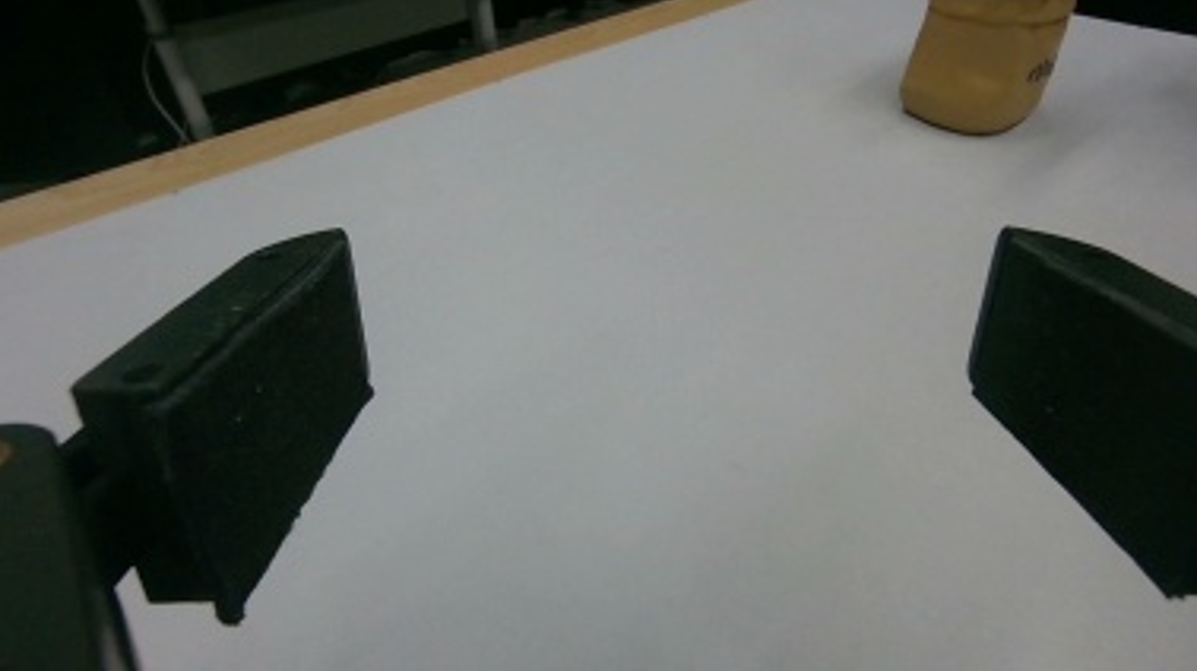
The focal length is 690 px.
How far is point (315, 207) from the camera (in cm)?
33.8
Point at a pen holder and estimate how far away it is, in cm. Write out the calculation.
Pixel: (992, 33)
Edges: (923, 25), (1053, 66)
Apparent span = √((1053 - 923)² + (66 - 25)²) = 136 px
True span ≈ 7.1 cm
Distance = focal length × true span / apparent span = 690 × 7.1 / 136 = 36.0 cm
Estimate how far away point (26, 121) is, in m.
1.450
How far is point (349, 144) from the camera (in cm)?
39.0
